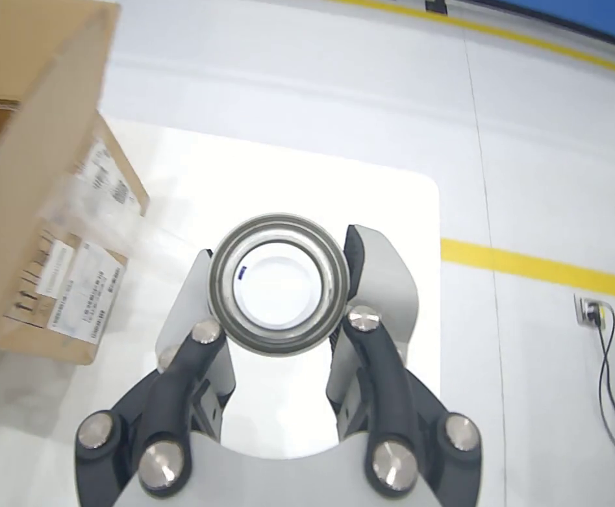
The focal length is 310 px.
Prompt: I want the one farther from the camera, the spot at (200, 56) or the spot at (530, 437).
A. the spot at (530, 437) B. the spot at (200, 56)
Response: B.

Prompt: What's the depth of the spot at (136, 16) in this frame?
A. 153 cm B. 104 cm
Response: A.

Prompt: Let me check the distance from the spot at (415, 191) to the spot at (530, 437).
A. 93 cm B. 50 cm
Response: A.

